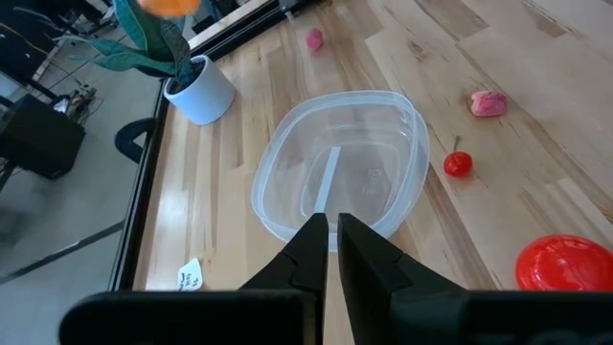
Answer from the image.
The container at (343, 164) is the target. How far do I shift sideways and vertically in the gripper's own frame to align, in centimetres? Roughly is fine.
Right 3 centimetres, down 5 centimetres.
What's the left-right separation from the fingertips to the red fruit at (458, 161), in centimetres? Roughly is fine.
Right 12 centimetres.
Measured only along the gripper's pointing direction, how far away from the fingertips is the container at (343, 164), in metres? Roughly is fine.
0.23 metres.
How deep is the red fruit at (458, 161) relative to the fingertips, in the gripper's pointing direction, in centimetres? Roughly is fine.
16 centimetres.
